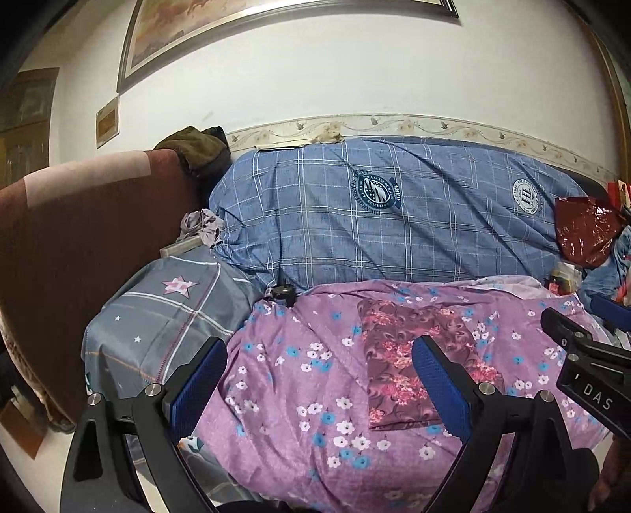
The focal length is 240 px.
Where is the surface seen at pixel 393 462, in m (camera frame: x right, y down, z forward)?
(0.118, 0.296, 0.272)

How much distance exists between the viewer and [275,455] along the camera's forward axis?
305mm

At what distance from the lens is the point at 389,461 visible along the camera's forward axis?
274mm

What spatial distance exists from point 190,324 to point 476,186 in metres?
0.962

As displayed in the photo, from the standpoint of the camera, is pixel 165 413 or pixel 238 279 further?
pixel 238 279

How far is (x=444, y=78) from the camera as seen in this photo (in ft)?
2.218

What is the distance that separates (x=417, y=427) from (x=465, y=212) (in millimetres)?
685

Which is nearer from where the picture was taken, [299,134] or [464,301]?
[464,301]

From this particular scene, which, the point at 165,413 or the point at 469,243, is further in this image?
the point at 469,243

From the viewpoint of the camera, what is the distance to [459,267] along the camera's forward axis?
0.753 metres

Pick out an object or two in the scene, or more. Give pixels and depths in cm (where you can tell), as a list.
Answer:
- purple flowered bedspread [296,395]: 40.9 cm
- brown headboard [79,237]
- grey star-print pillow [166,312]: 52.0 cm

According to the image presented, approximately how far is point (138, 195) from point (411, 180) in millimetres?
883

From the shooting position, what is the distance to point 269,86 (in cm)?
80.7

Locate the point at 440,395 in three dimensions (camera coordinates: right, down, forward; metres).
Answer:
(0.050, 0.051, 0.079)

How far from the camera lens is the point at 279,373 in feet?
1.509

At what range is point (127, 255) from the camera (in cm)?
60.1

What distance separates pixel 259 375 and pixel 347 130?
0.863m

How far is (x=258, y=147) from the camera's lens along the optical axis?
89.0 cm
